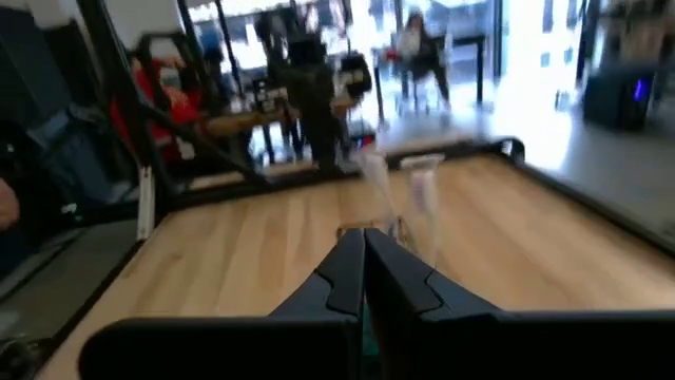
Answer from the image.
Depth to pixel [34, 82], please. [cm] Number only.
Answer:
284.9
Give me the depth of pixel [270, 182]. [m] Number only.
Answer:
0.755
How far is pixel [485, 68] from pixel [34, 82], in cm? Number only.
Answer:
453.6
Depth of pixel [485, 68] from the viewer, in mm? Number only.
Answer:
4082
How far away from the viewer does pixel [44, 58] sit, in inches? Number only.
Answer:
118.2
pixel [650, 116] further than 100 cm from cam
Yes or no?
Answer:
Yes
